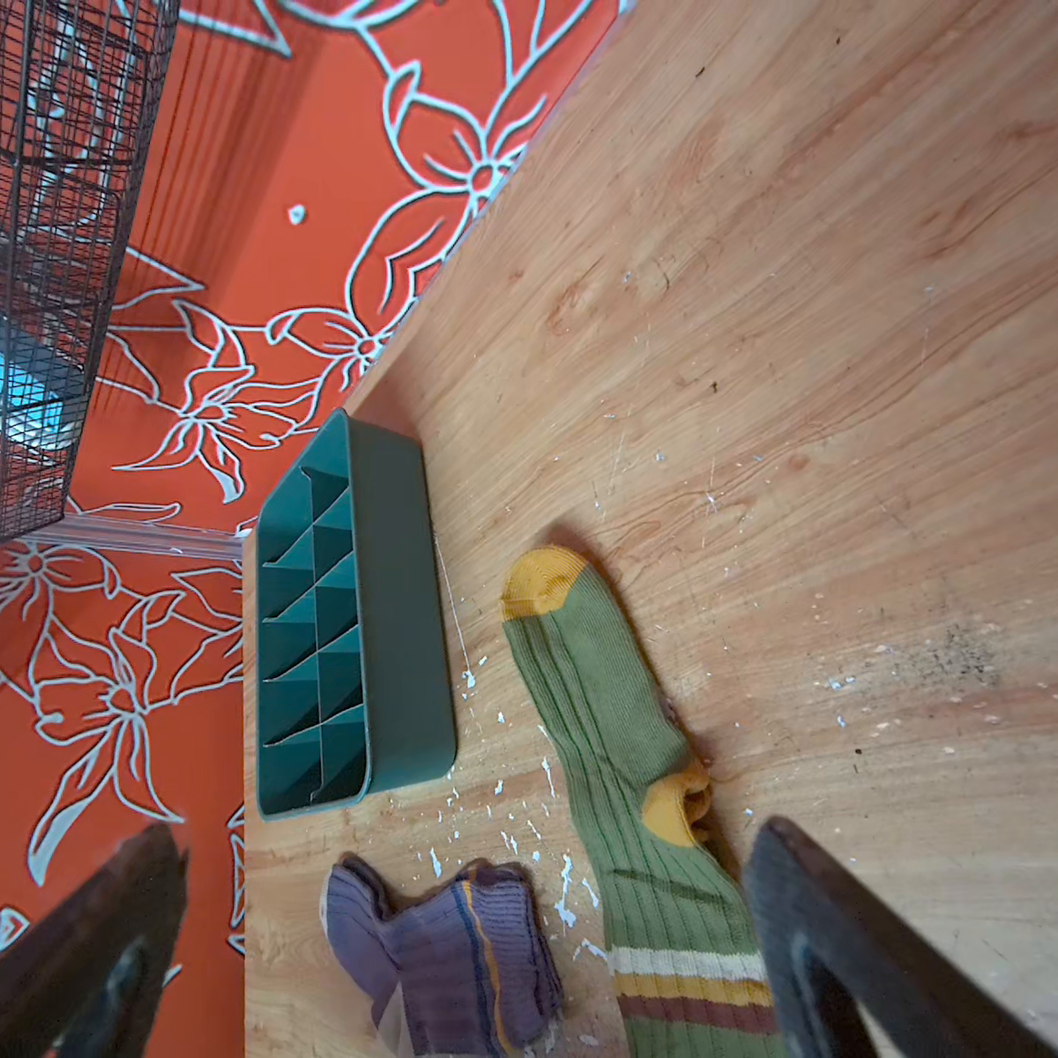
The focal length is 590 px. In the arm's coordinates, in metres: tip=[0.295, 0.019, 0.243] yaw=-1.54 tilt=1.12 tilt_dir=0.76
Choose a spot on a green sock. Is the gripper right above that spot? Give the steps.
Green sock: pixel (685, 960)
Spot straight below the gripper: (950, 752)
Offset right in the picture ≈ -0.120 m
Offset up in the picture ≈ -0.097 m
Picture right, in the arm's axes = (cos(yaw), sin(yaw)) = (cos(-1.54), sin(-1.54)) = (0.031, -1.000)
Picture up, in the arm's axes = (-sin(yaw), cos(yaw)) = (1.000, 0.031)
Move = offset right × picture right + offset up × picture up = -0.120 × (0.031, -1.000) + (-0.097) × (1.000, 0.031) = (-0.101, 0.117) m
Target = tip + move = (0.295, 0.019) + (-0.101, 0.117) = (0.194, 0.136) m
Length of the move = √((-0.101)² + 0.117²) = 0.155 m
Lined up (within 0.02 m)? 0.155 ≥ 0.02, so no
